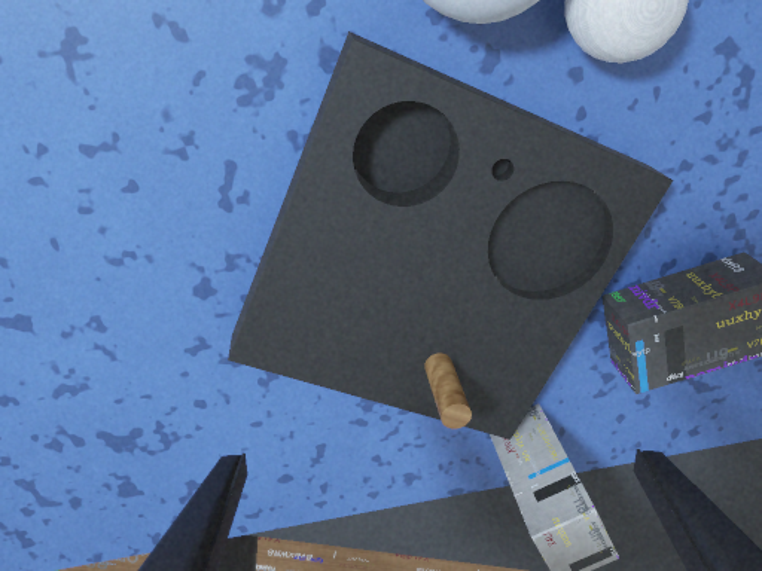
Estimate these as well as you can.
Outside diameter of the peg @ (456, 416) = 12 mm
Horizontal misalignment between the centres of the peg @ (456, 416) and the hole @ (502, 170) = 89 mm
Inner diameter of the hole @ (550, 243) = 52 mm
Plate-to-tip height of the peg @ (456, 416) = 35 mm
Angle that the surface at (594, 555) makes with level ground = 0 degrees
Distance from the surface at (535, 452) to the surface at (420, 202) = 133 mm
